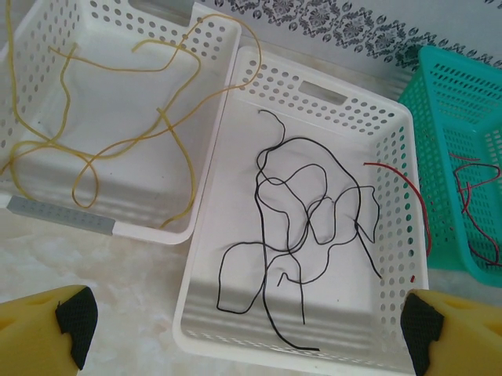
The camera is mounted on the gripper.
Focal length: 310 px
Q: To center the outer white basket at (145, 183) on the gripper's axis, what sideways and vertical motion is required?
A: left 12 cm, down 8 cm
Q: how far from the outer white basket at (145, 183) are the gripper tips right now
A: 29 cm
